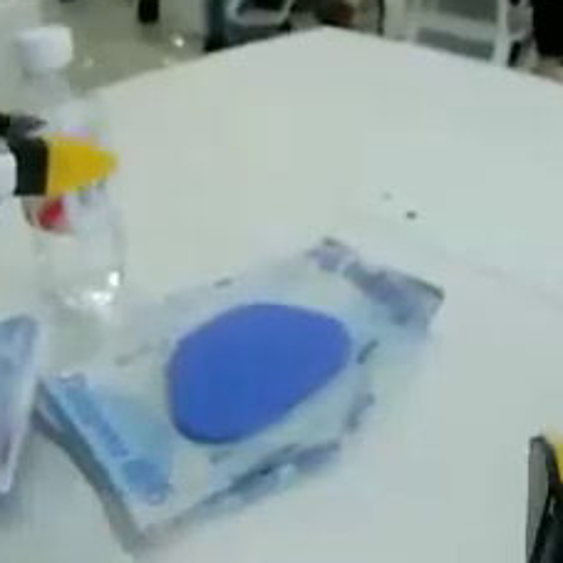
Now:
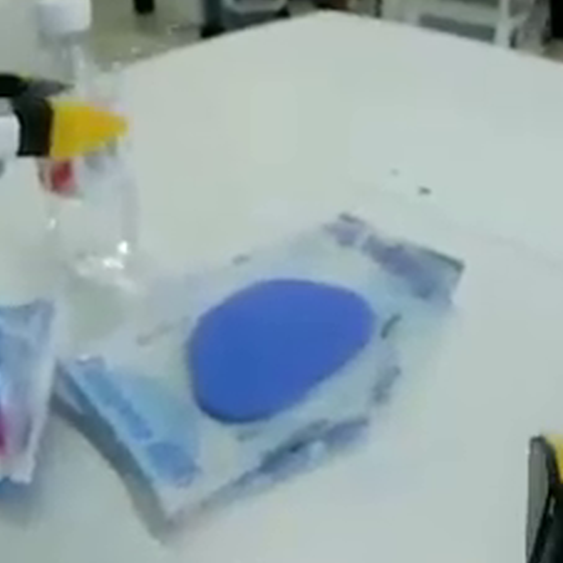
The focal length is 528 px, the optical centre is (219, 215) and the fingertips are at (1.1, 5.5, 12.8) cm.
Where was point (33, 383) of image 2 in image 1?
[14, 399]
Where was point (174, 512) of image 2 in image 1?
[146, 527]
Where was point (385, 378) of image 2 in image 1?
[359, 404]
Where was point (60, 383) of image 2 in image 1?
[41, 400]
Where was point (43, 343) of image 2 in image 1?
[25, 361]
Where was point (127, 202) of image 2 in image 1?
[116, 231]
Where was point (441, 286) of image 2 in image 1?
[419, 314]
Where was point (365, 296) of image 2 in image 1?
[344, 322]
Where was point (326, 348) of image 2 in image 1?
[301, 373]
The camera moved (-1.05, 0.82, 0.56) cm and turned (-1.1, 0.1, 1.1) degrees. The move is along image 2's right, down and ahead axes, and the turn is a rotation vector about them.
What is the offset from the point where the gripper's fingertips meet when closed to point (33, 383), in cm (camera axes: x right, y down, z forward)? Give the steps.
In image 1: (14, 399)
Lens distortion: too large to triangulate
Depth ≈ 21.4 cm
Right of the camera ≈ -8.2 cm
Down from the camera ≈ 7.4 cm
Offset = (right, down, depth) − fingertips = (-8.2, 7.4, 21.4) − (1.1, 5.5, 12.8) = (-9.3, 1.9, 8.6) cm
Between the fingers? no
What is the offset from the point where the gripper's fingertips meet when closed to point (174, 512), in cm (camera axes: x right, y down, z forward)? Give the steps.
In image 1: (146, 527)
Lens distortion: too large to triangulate
Depth ≈ 18.6 cm
Right of the camera ≈ -1.8 cm
Down from the camera ≈ 11.8 cm
Offset = (right, down, depth) − fingertips = (-1.8, 11.8, 18.6) − (1.1, 5.5, 12.8) = (-2.9, 6.3, 5.8) cm
Between the fingers? no
